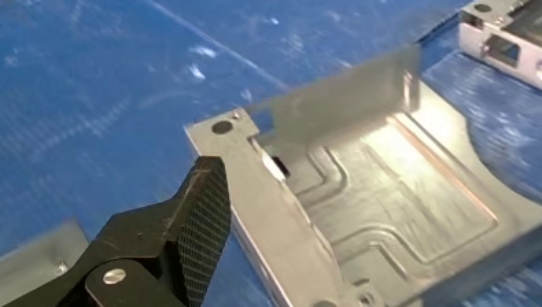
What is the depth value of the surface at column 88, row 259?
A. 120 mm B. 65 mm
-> A
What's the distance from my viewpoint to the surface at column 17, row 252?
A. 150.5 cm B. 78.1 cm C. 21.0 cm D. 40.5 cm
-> C
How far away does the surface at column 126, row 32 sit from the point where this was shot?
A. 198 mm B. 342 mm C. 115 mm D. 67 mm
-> B
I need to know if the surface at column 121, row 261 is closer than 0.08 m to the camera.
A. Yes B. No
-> B
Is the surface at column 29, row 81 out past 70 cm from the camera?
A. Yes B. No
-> B
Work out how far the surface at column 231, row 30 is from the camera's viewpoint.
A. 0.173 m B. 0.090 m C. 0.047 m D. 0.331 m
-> D
